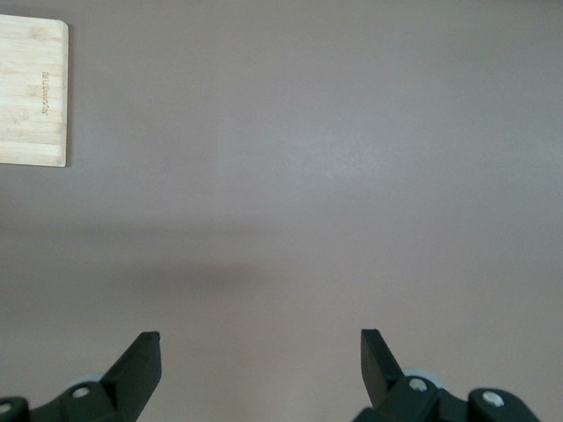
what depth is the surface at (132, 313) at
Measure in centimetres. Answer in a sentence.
The range from the camera to the surface at (132, 313) is 61.2 centimetres.

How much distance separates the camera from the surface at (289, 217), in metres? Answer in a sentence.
Seen from the camera, the surface at (289, 217) lies at a depth of 0.603 metres.

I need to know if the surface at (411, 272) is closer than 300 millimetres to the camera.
no

